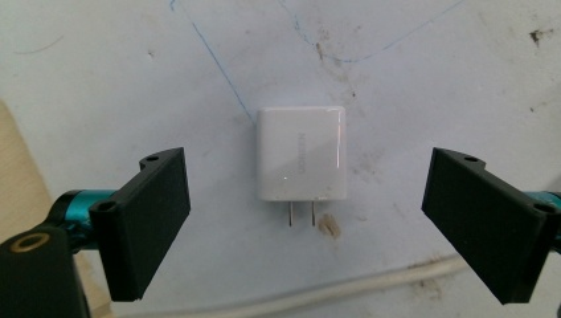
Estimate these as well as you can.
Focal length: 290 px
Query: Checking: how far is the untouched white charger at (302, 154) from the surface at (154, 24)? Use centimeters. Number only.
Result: 12.5
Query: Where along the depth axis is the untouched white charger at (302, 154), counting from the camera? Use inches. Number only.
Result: 5.8
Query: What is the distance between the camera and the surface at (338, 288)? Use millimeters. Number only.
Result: 172
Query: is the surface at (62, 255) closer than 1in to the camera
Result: No
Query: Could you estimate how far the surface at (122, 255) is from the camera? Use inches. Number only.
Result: 2.7
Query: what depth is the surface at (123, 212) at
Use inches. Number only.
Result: 2.6
